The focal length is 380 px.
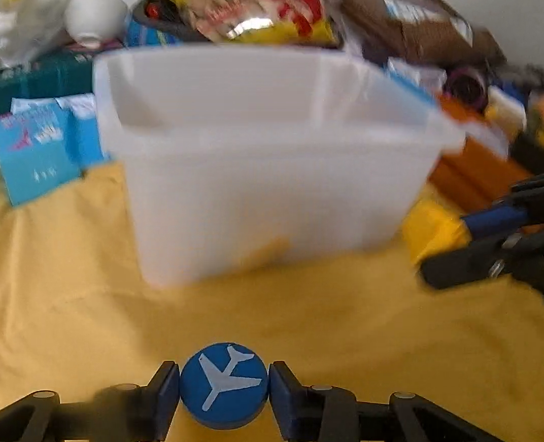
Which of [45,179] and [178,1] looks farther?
[178,1]

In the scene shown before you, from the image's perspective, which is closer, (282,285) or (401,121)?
(282,285)

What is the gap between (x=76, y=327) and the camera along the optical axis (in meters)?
0.227

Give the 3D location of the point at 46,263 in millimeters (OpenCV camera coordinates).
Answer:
(-183, 30, 269)

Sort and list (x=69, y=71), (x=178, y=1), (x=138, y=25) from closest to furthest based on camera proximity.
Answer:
(x=69, y=71) < (x=138, y=25) < (x=178, y=1)

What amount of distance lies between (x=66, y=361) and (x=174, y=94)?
258 mm

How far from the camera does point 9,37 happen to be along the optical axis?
1.222ft

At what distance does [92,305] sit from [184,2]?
51.3cm

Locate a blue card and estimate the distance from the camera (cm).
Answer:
[36, 153], 30.9 cm

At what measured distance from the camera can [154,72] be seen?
32.1 cm

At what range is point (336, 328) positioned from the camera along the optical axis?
28.0 centimetres

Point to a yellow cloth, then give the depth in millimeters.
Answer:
(21, 305), 234 millimeters

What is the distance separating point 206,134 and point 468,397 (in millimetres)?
270

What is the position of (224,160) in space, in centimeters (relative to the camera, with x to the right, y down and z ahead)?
(-2.7, -3.6, 21.8)

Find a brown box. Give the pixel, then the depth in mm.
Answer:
(411, 26), 489 mm

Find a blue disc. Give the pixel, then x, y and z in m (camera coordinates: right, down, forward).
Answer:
(224, 391), at (-0.016, 0.061, 0.125)

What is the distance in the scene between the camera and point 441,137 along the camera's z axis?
0.273 metres

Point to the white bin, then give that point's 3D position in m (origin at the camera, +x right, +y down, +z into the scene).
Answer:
(274, 178), at (0.002, -0.028, 0.245)

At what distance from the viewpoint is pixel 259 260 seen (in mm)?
303

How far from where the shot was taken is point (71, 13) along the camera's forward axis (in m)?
0.441

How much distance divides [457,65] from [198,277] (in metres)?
0.540

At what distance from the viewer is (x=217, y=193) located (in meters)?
0.237
